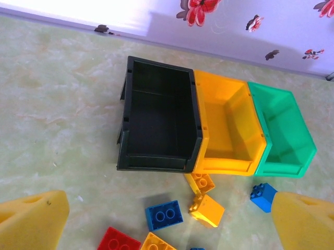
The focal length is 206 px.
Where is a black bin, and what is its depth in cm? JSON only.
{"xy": [159, 162], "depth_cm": 31.2}
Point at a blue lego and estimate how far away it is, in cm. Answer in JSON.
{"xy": [164, 215], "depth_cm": 29.4}
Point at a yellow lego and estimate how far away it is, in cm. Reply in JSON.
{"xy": [200, 183], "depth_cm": 33.7}
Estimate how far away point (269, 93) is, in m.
0.440
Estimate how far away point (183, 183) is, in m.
0.350
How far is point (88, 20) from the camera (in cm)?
45.0
